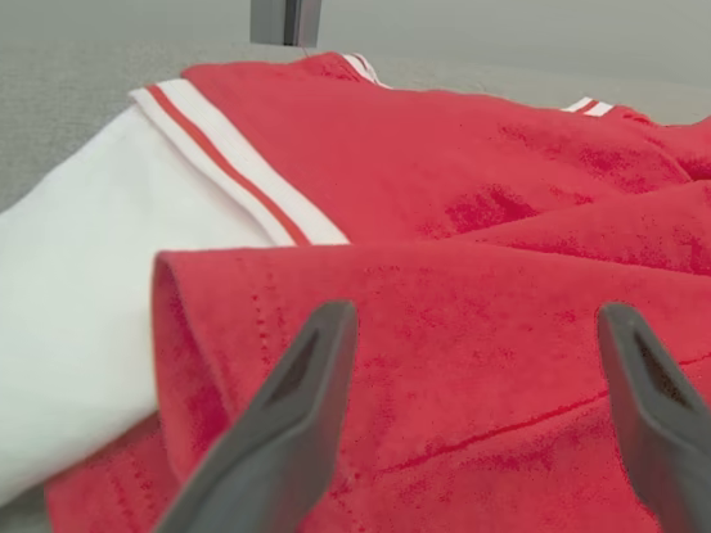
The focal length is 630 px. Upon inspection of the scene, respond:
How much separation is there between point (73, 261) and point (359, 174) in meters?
0.07

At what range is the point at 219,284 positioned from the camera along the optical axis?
128 mm

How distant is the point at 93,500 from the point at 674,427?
0.361 feet

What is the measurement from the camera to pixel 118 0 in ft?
1.96

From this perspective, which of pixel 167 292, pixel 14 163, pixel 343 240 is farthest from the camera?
pixel 14 163

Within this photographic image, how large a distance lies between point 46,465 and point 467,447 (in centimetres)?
8.1

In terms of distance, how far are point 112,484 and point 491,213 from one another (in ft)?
0.39

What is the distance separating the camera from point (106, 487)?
133 millimetres

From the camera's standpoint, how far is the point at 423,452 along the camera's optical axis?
128 millimetres

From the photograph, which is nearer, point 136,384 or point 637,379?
point 637,379

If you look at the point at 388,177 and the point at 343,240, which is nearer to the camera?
the point at 343,240

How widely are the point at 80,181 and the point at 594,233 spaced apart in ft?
0.46

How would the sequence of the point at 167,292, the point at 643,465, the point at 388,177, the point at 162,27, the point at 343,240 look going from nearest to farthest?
the point at 643,465, the point at 167,292, the point at 343,240, the point at 388,177, the point at 162,27

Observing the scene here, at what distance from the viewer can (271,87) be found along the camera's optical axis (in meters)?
0.20

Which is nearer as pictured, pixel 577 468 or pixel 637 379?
pixel 637 379

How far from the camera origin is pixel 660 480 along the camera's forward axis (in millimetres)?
70

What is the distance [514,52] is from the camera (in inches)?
26.93

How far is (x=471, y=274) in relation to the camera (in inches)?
5.76

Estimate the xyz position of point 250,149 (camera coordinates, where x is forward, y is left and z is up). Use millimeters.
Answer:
(181, 27, 32)

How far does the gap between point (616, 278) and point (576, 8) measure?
593mm

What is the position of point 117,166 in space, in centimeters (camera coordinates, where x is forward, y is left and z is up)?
(17.8, 5.9, 2.6)

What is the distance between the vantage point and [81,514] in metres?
0.13

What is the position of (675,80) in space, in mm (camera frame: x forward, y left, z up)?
(729, -397, 237)
